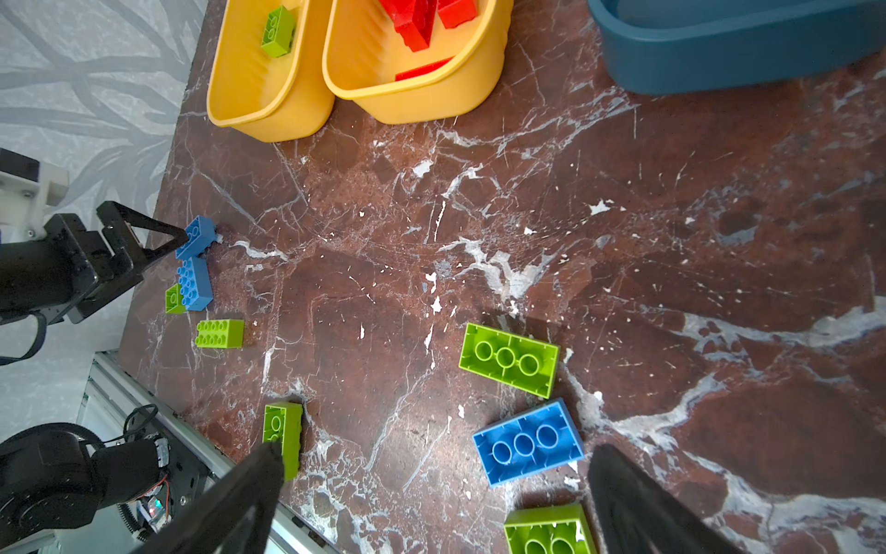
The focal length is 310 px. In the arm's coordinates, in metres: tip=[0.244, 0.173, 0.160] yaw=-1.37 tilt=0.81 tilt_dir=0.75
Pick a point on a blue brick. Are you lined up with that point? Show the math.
Blue brick: pixel (530, 443)
Where the gripper would land, going straight down: (529, 392)
Error right in the image ≈ 0.002 m
Error up in the image ≈ -0.028 m
Image right, in the arm's axes = (cos(yaw), sin(yaw)) = (cos(-1.37), sin(-1.37)) = (0.199, -0.980)
Image up, in the arm's axes = (-sin(yaw), cos(yaw)) = (0.980, 0.199)
Move = error right × image right + error up × image up = 0.002 × (0.199, -0.980) + (-0.028) × (0.980, 0.199) = (-0.027, -0.008) m
New position = tip + move = (0.244, 0.173) + (-0.027, -0.008) = (0.217, 0.165) m
Distance to move = √((-0.027)² + (-0.008)²) = 0.028 m
Lined up (within 0.02 m)? 0.028 ≥ 0.02, so no
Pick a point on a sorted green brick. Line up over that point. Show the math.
Sorted green brick: pixel (512, 358)
Where the gripper would land, going straight down: (529, 392)
Error right in the image ≈ -0.007 m
Error up in the image ≈ 0.023 m
Image right, in the arm's axes = (cos(yaw), sin(yaw)) = (cos(-1.37), sin(-1.37)) = (0.199, -0.980)
Image up, in the arm's axes = (-sin(yaw), cos(yaw)) = (0.980, 0.199)
Move = error right × image right + error up × image up = -0.007 × (0.199, -0.980) + 0.023 × (0.980, 0.199) = (0.021, 0.011) m
New position = tip + move = (0.244, 0.173) + (0.021, 0.011) = (0.265, 0.184) m
Distance to move = √(0.021² + 0.011²) = 0.024 m
Already lined up (within 0.02 m)? 0.024 ≥ 0.02, so no
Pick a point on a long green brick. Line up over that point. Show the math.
Long green brick: pixel (552, 529)
Where the gripper would land, going straight down: (529, 392)
Error right in the image ≈ 0.012 m
Error up in the image ≈ -0.075 m
Image right, in the arm's axes = (cos(yaw), sin(yaw)) = (cos(-1.37), sin(-1.37)) = (0.199, -0.980)
Image up, in the arm's axes = (-sin(yaw), cos(yaw)) = (0.980, 0.199)
Move = error right × image right + error up × image up = 0.012 × (0.199, -0.980) + (-0.075) × (0.980, 0.199) = (-0.071, -0.027) m
New position = tip + move = (0.244, 0.173) + (-0.071, -0.027) = (0.173, 0.146) m
Distance to move = √((-0.071)² + (-0.027)²) = 0.076 m
Already lined up (within 0.02 m)? 0.076 ≥ 0.02, so no
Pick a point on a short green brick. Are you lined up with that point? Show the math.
Short green brick: pixel (219, 333)
Where the gripper would land, going straight down: (529, 392)
Error right in the image ≈ -0.358 m
Error up in the image ≈ 0.047 m
Image right, in the arm's axes = (cos(yaw), sin(yaw)) = (cos(-1.37), sin(-1.37)) = (0.199, -0.980)
Image up, in the arm's axes = (-sin(yaw), cos(yaw)) = (0.980, 0.199)
Move = error right × image right + error up × image up = -0.358 × (0.199, -0.980) + 0.047 × (0.980, 0.199) = (-0.025, 0.360) m
New position = tip + move = (0.244, 0.173) + (-0.025, 0.360) = (0.219, 0.533) m
Distance to move = √((-0.025)² + 0.360²) = 0.361 m
Lined up (within 0.02 m)? 0.361 ≥ 0.02, so no
